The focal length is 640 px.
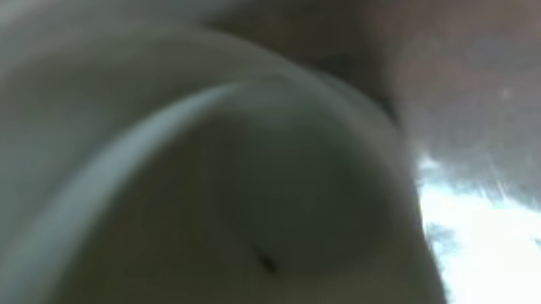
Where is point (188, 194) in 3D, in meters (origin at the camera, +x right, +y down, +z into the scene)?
(-0.020, 0.011, 0.167)

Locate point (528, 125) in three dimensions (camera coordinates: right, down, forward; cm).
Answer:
(6.7, -0.7, 15.9)

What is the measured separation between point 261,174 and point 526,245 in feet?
0.245

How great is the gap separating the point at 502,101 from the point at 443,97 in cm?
1.5

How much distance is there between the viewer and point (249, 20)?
0.165 meters

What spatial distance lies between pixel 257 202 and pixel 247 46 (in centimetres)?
4.1

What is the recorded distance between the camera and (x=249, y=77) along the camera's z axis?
16.2 centimetres

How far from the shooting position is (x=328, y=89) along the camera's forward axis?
0.164m

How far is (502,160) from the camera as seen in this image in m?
0.163

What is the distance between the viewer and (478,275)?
6.78 inches

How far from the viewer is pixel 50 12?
17.4cm

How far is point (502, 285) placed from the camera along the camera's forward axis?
0.172m

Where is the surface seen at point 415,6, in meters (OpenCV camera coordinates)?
(0.036, -0.036, 0.157)

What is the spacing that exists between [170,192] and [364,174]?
0.159 ft

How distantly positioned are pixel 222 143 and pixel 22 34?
58 mm

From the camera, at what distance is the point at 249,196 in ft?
0.564

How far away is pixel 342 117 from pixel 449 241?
4.6cm

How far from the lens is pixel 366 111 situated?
0.540 ft
